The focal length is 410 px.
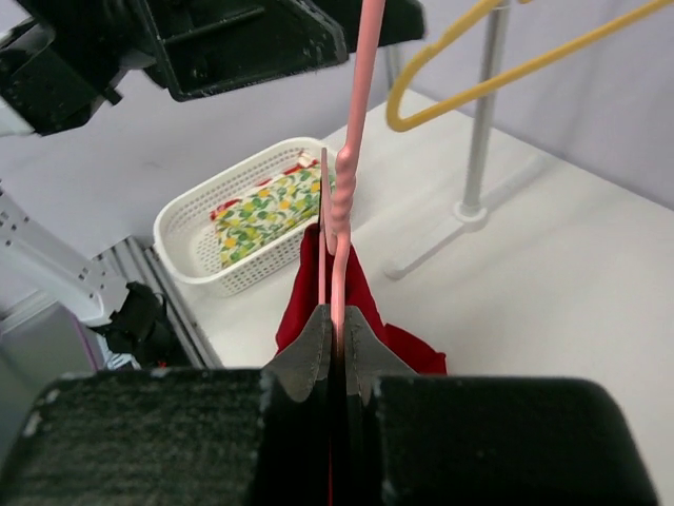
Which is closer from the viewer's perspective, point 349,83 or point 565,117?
point 565,117

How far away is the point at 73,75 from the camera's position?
25.0 centimetres

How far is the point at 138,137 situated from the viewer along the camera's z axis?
0.755 meters

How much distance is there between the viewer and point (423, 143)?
2.844ft

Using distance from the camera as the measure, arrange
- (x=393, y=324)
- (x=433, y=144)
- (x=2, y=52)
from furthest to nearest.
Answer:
1. (x=433, y=144)
2. (x=393, y=324)
3. (x=2, y=52)

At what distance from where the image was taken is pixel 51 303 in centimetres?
79.0

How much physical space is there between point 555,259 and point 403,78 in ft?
1.418

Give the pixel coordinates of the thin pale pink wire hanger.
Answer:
(361, 95)

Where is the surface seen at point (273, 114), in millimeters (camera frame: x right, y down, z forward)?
(-155, -310, 898)

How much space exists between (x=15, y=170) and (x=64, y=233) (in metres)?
0.146

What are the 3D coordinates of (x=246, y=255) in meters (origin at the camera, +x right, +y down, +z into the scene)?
(-0.163, -0.002, 0.692)

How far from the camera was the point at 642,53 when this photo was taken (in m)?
0.564

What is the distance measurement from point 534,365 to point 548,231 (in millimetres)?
237

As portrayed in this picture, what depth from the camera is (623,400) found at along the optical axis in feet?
1.669

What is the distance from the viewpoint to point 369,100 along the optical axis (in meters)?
1.025

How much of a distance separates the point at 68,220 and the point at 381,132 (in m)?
0.654

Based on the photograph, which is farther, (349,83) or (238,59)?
(349,83)

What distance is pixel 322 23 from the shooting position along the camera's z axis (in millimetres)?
148
